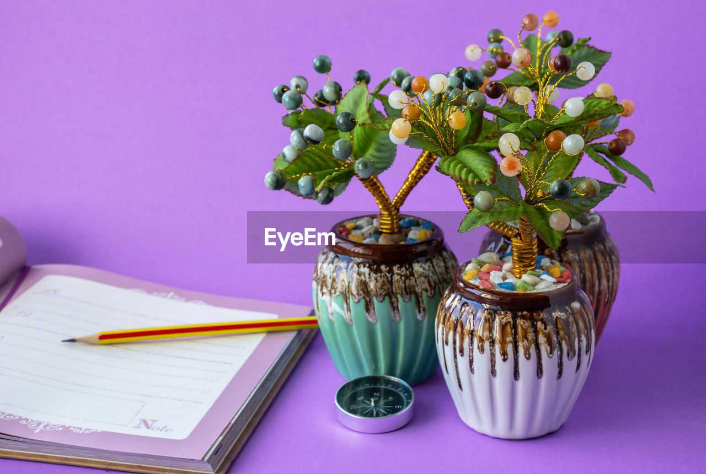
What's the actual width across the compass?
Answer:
Roughly 4.2 centimeters.
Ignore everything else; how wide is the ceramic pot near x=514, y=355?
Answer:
I'd put it at 8.0 centimeters.
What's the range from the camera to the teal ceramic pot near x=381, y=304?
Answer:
Close to 58.1 centimeters.
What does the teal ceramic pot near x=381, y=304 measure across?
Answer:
I'd put it at 7.2 centimeters.
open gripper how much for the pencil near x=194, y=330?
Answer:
0.7 centimeters, roughly.
